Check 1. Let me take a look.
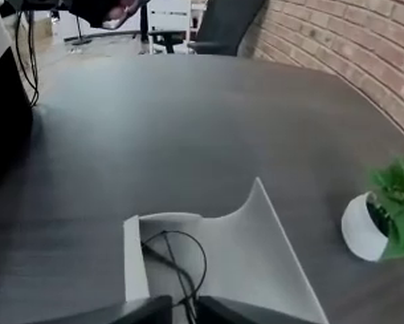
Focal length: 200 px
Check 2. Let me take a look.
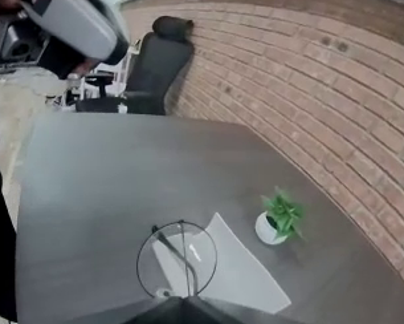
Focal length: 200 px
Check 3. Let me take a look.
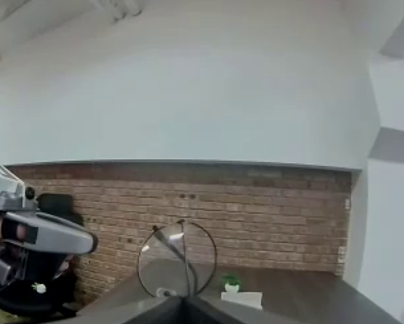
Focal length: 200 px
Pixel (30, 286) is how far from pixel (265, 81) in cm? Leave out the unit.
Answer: 216.4
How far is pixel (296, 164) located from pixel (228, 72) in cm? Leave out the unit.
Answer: 72.6
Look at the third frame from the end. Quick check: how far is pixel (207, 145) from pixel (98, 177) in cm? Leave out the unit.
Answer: 12.4
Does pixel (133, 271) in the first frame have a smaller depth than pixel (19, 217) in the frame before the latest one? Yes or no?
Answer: Yes
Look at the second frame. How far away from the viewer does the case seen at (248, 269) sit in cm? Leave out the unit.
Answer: 23.3
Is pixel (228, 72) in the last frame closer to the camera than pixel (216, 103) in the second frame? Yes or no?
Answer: No
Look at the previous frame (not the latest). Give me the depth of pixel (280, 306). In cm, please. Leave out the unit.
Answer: 19.5
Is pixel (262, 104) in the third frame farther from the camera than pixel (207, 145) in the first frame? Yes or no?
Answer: Yes
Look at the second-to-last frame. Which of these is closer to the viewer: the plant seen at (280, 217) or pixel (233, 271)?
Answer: pixel (233, 271)
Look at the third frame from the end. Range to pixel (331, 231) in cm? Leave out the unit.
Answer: 16.9
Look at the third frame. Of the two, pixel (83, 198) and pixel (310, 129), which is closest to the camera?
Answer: pixel (310, 129)
